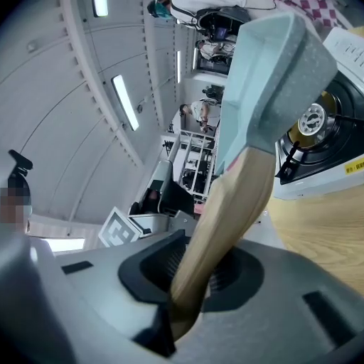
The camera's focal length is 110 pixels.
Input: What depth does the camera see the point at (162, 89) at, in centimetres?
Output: 317.5 cm
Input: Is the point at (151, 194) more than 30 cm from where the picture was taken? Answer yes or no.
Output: no
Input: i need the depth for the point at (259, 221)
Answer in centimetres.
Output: 119.7 cm
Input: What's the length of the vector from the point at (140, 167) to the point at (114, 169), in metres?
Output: 1.034 m
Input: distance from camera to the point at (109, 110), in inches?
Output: 59.1 in
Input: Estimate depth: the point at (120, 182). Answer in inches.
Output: 107.8 in
